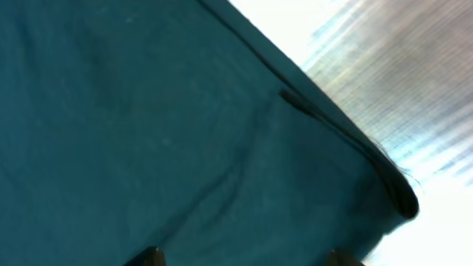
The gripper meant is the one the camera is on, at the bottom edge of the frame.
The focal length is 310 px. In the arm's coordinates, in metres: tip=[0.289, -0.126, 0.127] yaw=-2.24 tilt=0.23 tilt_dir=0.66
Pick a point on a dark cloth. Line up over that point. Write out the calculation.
Dark cloth: at (128, 142)
Going straight down, the gripper lands at: (286, 131)
Gap right in the image ≈ -0.129 m
Gap up in the image ≈ -0.021 m
Image right, in the arm's axes = (cos(yaw), sin(yaw)) = (cos(-2.24), sin(-2.24)) = (-0.620, -0.784)
Image up, in the arm's axes = (-sin(yaw), cos(yaw)) = (0.784, -0.620)
Move = gap right · image right + gap up · image up = -0.129 · (-0.620, -0.784) + (-0.021) · (0.784, -0.620) = (0.064, 0.114) m
Goal = tip + move = (0.289, -0.126) + (0.064, 0.114) = (0.353, -0.012) m
Length of the move = √(0.064² + 0.114²) = 0.131 m
Lined up before moving (within 0.02 m)? 0.131 ≥ 0.02, so no
